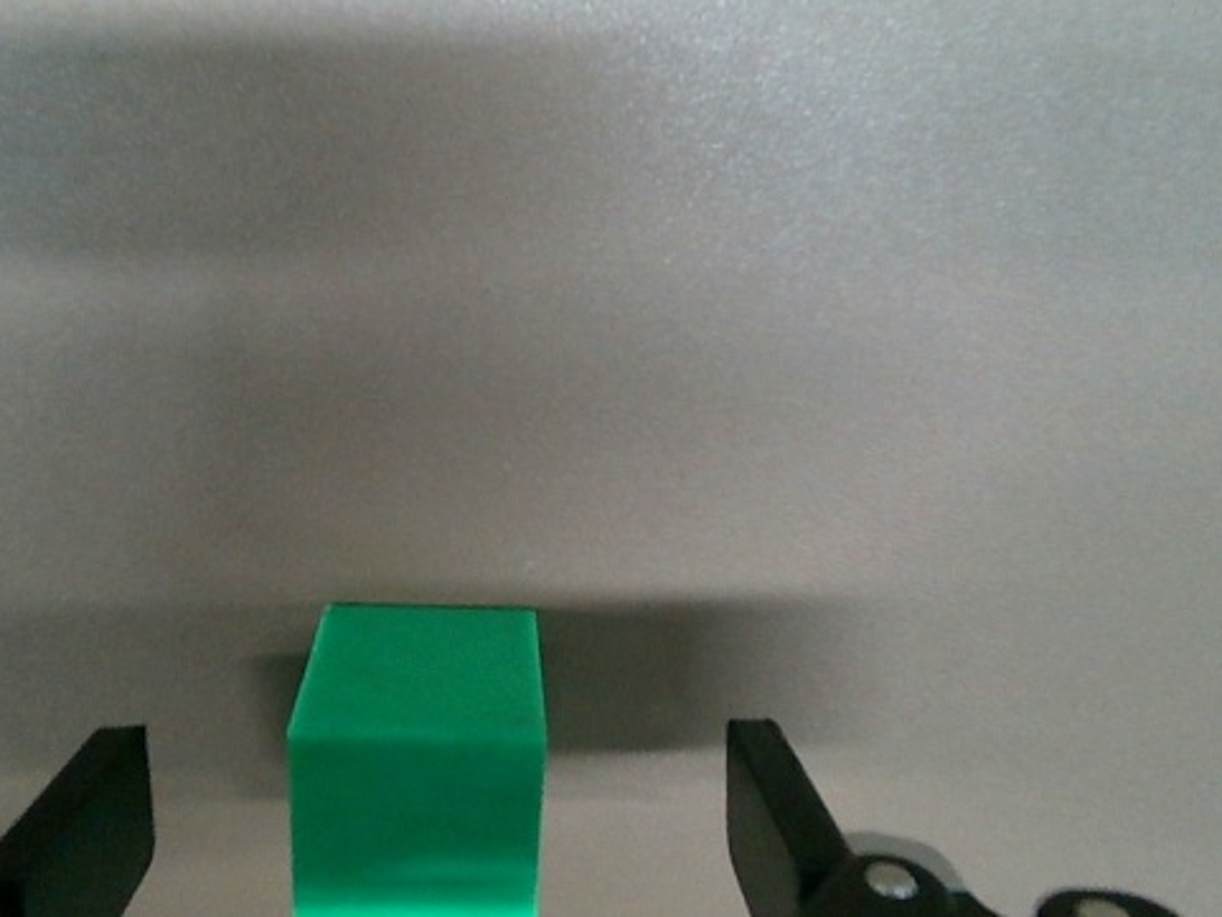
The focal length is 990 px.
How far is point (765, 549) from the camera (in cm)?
15.7
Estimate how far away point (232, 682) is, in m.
0.163
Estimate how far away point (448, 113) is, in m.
0.137
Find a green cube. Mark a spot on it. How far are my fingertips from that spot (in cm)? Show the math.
Where the fingertips would meet: pixel (439, 740), depth: about 16.4 cm
Green cube: pixel (415, 727), depth: about 13.1 cm
Forward = object depth - fingertip depth = 13.1 - 16.4 = -3.3 cm
Right of the fingertips: about -0.1 cm
Down from the fingertips: about -1.4 cm
Total distance = sqrt(forward^2 + right^2 + down^2) = sqrt((-3.3)^2 + (-0.1)^2 + (-1.4)^2) = 3.6 cm
